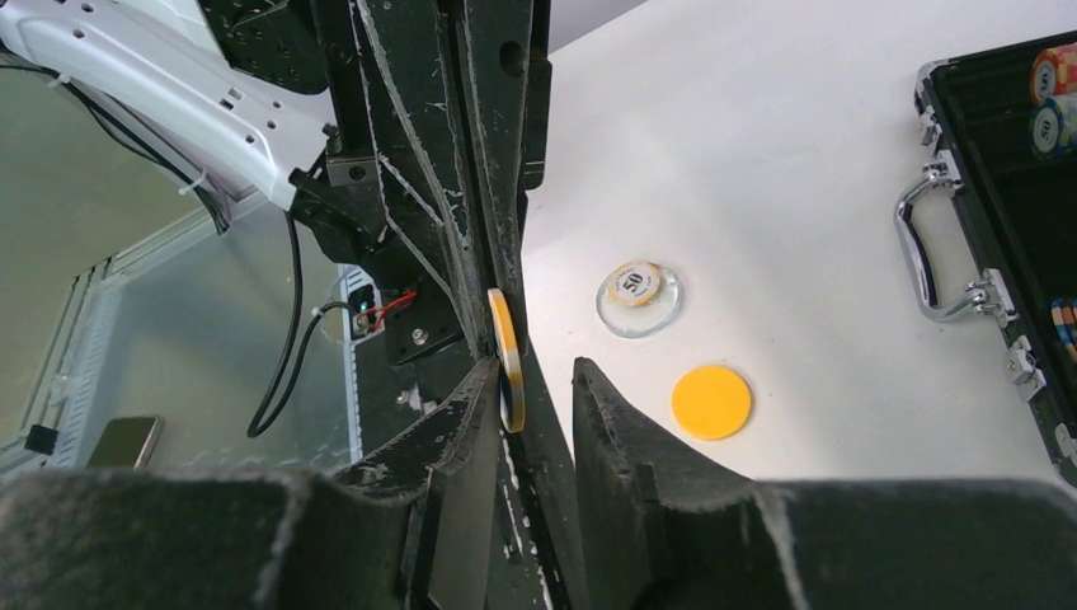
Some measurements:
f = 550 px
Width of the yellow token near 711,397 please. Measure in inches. 2.0in
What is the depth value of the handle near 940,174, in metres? 0.345m
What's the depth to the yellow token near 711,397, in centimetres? 35.6cm
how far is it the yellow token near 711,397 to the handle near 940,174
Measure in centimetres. 20.3cm
